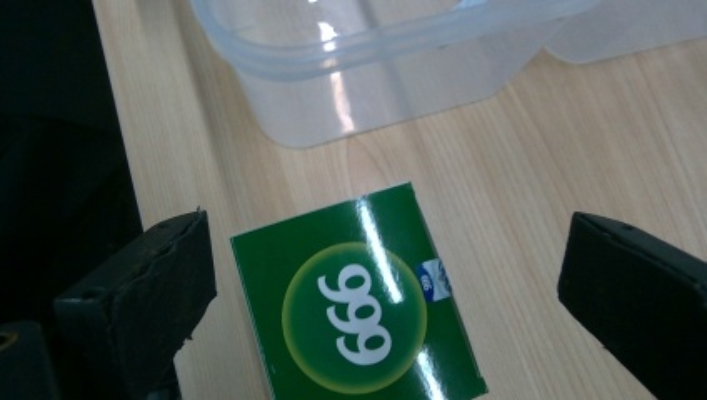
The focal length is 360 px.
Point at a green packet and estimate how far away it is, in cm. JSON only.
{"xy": [362, 335], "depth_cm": 13.4}
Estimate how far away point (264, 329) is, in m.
0.133
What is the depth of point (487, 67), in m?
0.204
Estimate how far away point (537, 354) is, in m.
0.216
